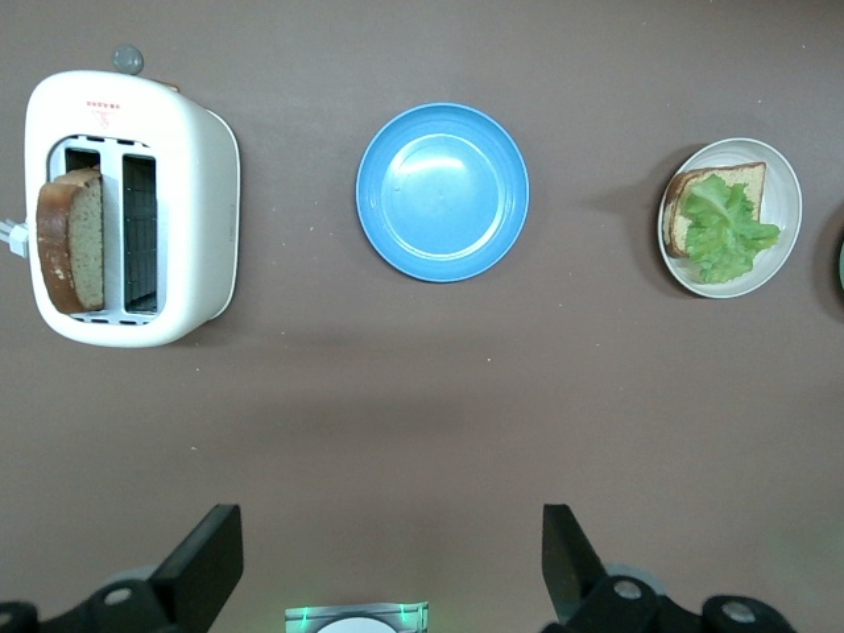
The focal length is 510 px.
After a vertical flip (top swapped with bottom), which half of the image would the toaster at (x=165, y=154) be in, left or right?
=> Left
If a left-to-right scan line sweeps across the photo, does it pass the gripper before or after the toaster?
=> After
